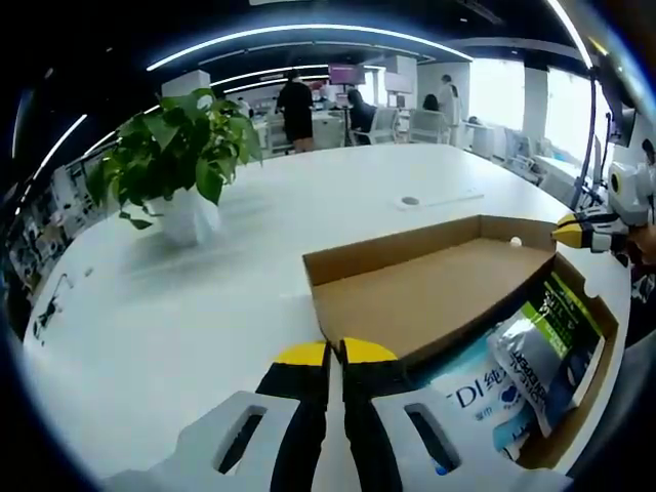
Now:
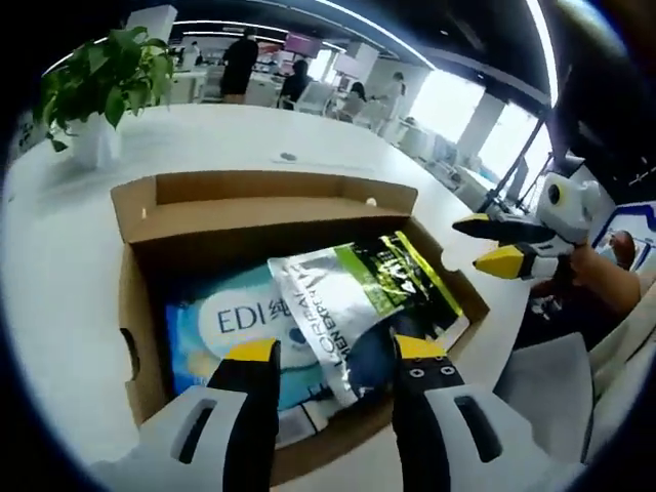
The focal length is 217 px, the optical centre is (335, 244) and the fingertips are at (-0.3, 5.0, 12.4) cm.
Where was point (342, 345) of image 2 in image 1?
[542, 393]
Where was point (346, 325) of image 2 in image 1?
[543, 376]
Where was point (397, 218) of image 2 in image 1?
[550, 260]
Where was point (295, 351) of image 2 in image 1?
[506, 409]
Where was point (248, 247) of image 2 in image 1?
[464, 333]
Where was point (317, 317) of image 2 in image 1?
[526, 377]
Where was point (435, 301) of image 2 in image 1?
[585, 331]
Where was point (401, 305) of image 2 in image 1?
[570, 345]
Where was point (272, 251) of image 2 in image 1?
[477, 328]
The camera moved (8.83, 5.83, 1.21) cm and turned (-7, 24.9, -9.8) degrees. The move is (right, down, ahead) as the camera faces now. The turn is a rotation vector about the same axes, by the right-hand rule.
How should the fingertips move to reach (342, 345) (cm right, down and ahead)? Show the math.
Match in image 1: (542, 393)
Lens distortion: too large to triangulate
Depth by eye ≈ 13.4 cm
Right of the camera ≈ 0.4 cm
Down from the camera ≈ 6.8 cm
From the fingertips = (right, down, depth) - fingertips = (0.4, 6.8, 13.4) - (-0.3, 5.0, 12.4) = (0.7, 1.8, 1.0) cm
Between the fingers? maybe
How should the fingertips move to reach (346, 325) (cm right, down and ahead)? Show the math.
Match in image 1: (543, 376)
Lens distortion: too large to triangulate
Depth by eye ≈ 14.5 cm
Right of the camera ≈ 0.8 cm
Down from the camera ≈ 5.7 cm
From the fingertips = (right, down, depth) - fingertips = (0.8, 5.7, 14.5) - (-0.3, 5.0, 12.4) = (1.1, 0.7, 2.1) cm
Between the fingers? no
